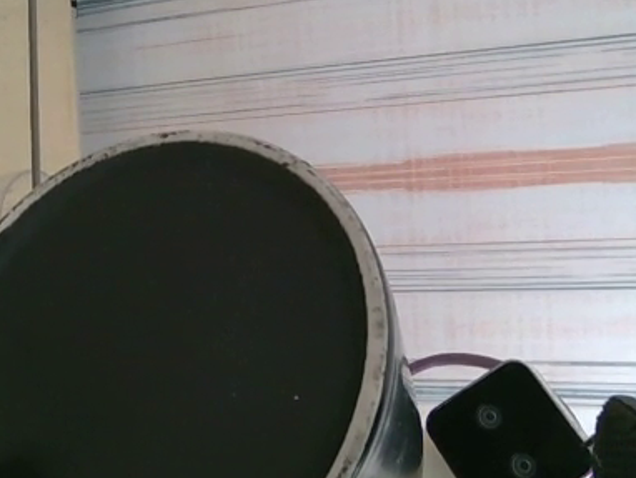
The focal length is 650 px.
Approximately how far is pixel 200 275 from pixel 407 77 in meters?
0.595

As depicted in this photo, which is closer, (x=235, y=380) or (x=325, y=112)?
(x=235, y=380)

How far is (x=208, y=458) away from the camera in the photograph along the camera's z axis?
0.094 metres

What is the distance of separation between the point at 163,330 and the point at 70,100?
0.616 metres

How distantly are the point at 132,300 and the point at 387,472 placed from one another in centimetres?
5.0

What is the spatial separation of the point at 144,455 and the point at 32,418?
2.0 centimetres

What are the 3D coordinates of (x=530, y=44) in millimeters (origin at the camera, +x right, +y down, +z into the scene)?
(206, -190, 639)

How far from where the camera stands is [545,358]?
2.197 feet

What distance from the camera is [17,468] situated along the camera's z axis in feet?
0.320

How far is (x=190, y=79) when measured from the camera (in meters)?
0.711

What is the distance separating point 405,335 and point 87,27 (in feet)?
1.640

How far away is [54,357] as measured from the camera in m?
0.105

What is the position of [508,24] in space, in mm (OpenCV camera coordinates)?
(186, -211, 641)

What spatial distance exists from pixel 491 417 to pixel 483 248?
461mm

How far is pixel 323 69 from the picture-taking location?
0.682 metres

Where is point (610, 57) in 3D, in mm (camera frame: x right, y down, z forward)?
(277, -173, 627)

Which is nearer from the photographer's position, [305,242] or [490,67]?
[305,242]

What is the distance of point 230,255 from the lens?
10.7cm

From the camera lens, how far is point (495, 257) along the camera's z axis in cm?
66.9

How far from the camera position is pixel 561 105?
2.102ft

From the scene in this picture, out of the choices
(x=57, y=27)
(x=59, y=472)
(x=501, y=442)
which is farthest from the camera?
(x=57, y=27)

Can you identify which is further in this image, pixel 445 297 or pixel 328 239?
pixel 445 297

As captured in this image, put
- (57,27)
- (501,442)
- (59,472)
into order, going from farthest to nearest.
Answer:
1. (57,27)
2. (501,442)
3. (59,472)
